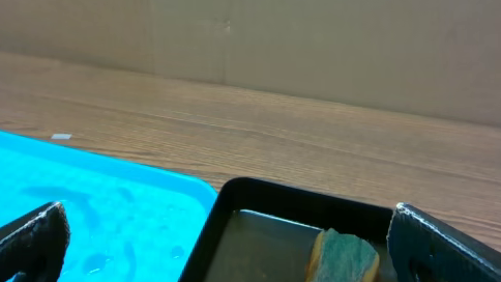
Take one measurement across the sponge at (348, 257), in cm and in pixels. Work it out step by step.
Physical size ≈ 5.4 cm
Opposite edges: (311, 257), (378, 257)
Apparent size = 378 - 311 = 67 px
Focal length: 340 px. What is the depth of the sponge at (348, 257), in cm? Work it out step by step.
Distance = focal length · physical size / apparent size = 340 · 5.4 / 67 = 27.4 cm
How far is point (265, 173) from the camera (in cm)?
41.5
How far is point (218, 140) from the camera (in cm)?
47.8
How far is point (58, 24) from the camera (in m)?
0.719
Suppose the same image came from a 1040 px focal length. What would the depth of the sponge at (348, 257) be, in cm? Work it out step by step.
Distance = focal length · physical size / apparent size = 1040 · 5.4 / 67 = 83.8 cm
